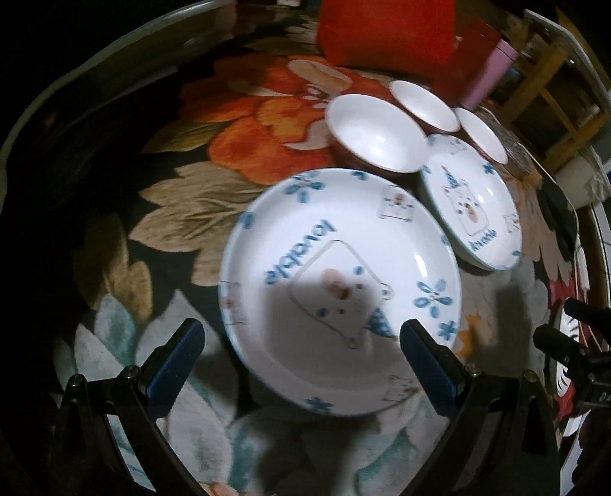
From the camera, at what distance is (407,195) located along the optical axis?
0.18 meters

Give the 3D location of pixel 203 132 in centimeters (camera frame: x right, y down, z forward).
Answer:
(-11.1, -13.4, 21.6)

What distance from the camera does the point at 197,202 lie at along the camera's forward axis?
0.19 meters

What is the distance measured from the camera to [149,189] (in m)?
0.19

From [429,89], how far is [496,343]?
1.602 ft

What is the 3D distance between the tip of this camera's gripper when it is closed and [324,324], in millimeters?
46

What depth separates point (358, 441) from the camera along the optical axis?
148 millimetres

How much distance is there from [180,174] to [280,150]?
10.4 cm

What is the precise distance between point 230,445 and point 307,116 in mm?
341

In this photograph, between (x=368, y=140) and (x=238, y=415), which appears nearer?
(x=238, y=415)

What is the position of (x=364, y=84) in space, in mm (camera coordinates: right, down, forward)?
(97, -278, 302)

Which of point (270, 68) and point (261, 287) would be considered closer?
point (261, 287)

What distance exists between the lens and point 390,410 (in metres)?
0.16

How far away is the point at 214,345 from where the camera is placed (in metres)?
0.16

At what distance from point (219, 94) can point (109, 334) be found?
30.0cm

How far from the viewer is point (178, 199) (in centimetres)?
18.8

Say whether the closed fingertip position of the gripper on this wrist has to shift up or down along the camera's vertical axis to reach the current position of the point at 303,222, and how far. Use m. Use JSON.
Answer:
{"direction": "up", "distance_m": 0.061}

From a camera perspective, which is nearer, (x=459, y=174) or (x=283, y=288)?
(x=283, y=288)

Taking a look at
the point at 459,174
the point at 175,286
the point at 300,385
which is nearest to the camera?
the point at 300,385

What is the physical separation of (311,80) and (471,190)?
27.9 cm

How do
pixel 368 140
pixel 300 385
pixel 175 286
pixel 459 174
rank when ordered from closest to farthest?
pixel 300 385 < pixel 175 286 < pixel 368 140 < pixel 459 174

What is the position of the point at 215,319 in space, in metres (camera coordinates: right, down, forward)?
(-0.067, 0.049, 0.164)

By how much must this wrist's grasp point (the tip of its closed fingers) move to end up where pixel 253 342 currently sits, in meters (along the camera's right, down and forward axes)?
(-0.034, 0.023, 0.014)

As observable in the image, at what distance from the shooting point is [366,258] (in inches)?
7.59

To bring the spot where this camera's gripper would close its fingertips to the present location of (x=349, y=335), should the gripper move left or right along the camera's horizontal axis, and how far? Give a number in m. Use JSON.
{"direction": "right", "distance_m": 0.034}

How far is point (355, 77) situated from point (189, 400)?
0.48 meters

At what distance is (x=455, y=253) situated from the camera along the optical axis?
0.23 meters
